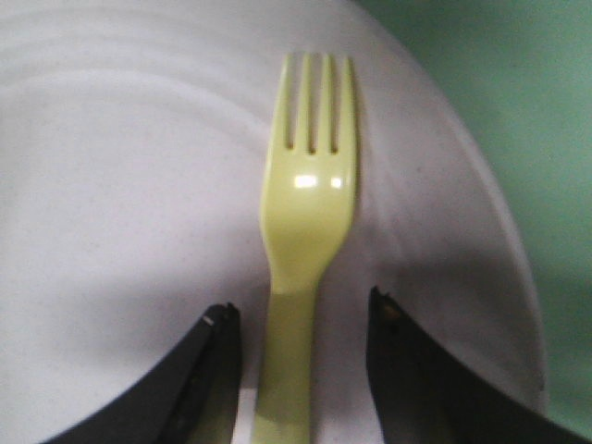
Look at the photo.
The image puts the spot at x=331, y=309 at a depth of 13 centimetres.
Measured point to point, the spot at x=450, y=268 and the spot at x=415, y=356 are 4 centimetres apart.
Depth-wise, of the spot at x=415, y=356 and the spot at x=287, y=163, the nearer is the spot at x=415, y=356.
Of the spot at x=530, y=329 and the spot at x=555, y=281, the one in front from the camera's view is the spot at x=530, y=329.
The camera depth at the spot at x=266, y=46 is 12 centimetres.
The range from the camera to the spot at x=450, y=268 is 11 centimetres.
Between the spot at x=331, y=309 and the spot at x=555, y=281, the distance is 6 centimetres.
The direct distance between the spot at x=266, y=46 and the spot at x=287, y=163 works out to 3 centimetres.
